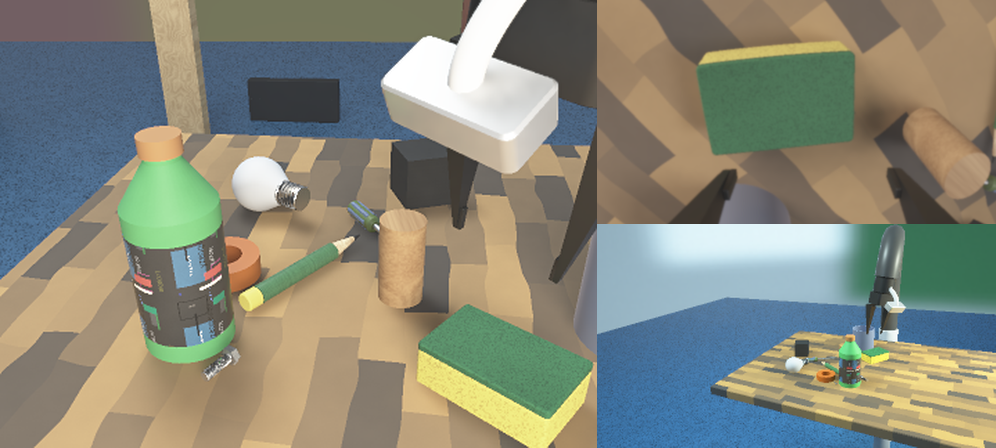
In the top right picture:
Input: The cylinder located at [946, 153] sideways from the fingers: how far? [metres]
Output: 0.086 m to the right
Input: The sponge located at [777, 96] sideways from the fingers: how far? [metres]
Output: 0.020 m to the left
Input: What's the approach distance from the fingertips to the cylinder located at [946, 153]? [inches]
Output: 2.4 in
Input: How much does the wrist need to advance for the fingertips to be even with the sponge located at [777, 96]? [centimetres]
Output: 6.8 cm
